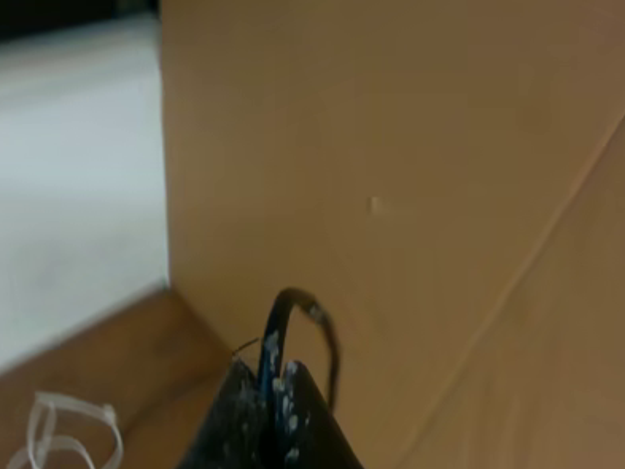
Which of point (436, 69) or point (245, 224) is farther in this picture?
point (245, 224)

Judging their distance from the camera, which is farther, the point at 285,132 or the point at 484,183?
the point at 285,132

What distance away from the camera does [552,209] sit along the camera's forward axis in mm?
325

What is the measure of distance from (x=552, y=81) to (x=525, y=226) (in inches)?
3.63

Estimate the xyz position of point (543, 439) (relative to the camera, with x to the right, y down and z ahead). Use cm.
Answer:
(17.7, 15.9, 41.9)

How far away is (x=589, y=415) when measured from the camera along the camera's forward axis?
14.90 inches

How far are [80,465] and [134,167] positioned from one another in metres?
0.350

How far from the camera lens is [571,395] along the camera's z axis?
0.380 meters

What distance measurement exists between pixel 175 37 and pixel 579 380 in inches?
17.94

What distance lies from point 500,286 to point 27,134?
439 mm

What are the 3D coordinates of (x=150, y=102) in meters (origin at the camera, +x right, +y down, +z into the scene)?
(-0.183, -0.149, 0.563)

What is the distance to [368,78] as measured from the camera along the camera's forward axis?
372mm

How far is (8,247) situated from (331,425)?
56.3 cm

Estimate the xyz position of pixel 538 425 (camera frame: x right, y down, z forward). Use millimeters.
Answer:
(172, 146, 416)

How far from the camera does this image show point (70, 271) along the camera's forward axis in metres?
0.616

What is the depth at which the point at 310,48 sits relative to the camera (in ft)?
1.294

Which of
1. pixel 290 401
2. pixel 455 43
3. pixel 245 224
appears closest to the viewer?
pixel 290 401

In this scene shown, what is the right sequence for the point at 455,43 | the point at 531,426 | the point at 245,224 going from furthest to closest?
the point at 245,224
the point at 531,426
the point at 455,43

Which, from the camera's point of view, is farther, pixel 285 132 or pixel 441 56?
pixel 285 132

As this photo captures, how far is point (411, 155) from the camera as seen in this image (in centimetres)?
37.6

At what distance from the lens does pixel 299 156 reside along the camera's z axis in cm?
45.7

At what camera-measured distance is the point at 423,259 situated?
411 mm

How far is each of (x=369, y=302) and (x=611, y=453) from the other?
0.674ft
